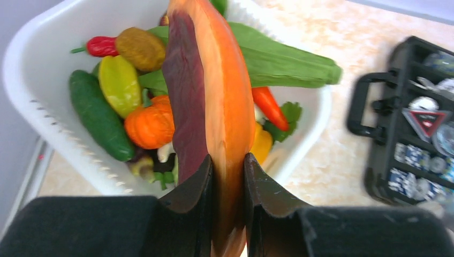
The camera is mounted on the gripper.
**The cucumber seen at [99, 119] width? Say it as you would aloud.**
four centimetres

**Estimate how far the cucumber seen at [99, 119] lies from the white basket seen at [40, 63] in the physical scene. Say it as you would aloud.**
ten centimetres

